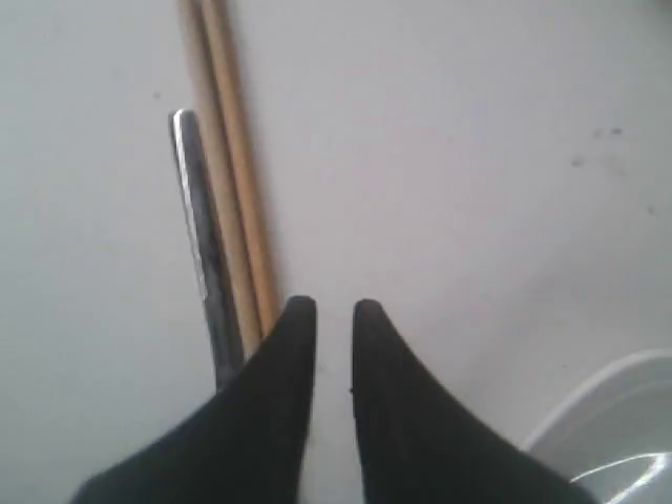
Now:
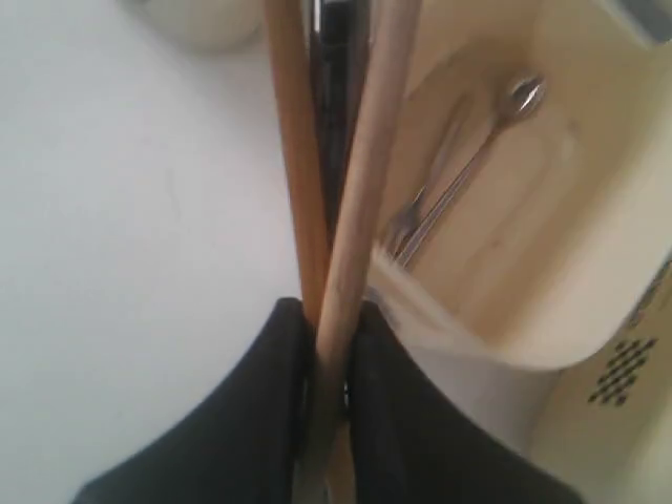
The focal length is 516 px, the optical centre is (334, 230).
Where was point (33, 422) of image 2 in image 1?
[28, 128]
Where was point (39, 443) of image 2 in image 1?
[40, 158]
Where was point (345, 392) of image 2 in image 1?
moved
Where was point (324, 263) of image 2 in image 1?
moved
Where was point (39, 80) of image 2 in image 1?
out of view
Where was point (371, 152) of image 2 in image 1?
moved
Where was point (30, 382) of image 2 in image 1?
[16, 69]
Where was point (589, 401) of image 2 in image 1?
out of view
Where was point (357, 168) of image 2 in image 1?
moved
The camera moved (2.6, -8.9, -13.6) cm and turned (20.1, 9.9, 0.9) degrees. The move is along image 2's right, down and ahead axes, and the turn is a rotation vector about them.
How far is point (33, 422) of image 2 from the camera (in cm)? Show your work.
In image 1: (28, 128)
Lens distortion: small
Corrected for the turn = (28, 128) rotated by (-20.1, -9.9, -0.9) degrees = (-106, 316)
Parallax in x = -106 - 33 = -139 px
Pixels from centre = -106 - 334 = -440 px
Depth = (focal length · move right - pixels from centre · move ahead) / parallax = (516 · 2.6 - (-440) · (-13.6)) / (-139) = (1341.6 - 5984) / (-139) = -4642.4 / (-139) = 33.4 cm
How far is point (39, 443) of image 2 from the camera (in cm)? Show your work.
In image 1: (40, 158)
Lens distortion: small
Corrected for the turn = (40, 158) rotated by (-20.1, -9.9, -0.9) degrees = (-99, 350)
Parallax in x = -99 - 39 = -138 px
Pixels from centre = -99 - 334 = -433 px
Depth = (focal length · move right - pixels from centre · move ahead) / parallax = (516 · 2.6 - (-433) · (-13.6)) / (-138) = (1341.6 - 5888.8) / (-138) = -4547.2 / (-138) = 33.0 cm
